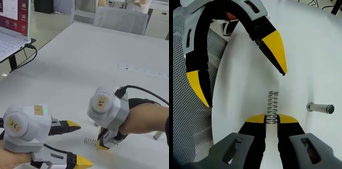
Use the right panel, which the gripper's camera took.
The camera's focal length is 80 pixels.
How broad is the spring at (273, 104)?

~16 millimeters

